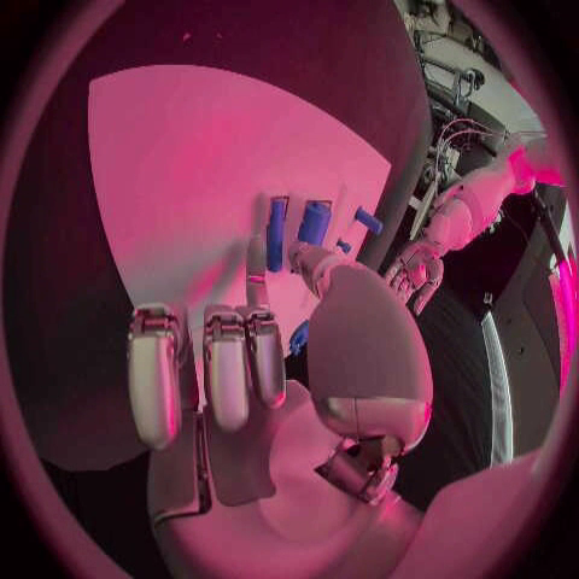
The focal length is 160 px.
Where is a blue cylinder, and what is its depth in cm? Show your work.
Location: (316, 216)
Endpoints: (303, 219), (327, 226)
Span in pixels = sqrt((327 - 303)^2 + (226 - 219)^2) = 25 px
Physical span: about 2.4 cm
Depth = focal length * physical span / span in pixels = 160 * 2.4 / 25 = 15.4 cm
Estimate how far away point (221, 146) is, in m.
0.085
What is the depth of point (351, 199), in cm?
22.2
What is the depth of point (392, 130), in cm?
20.8
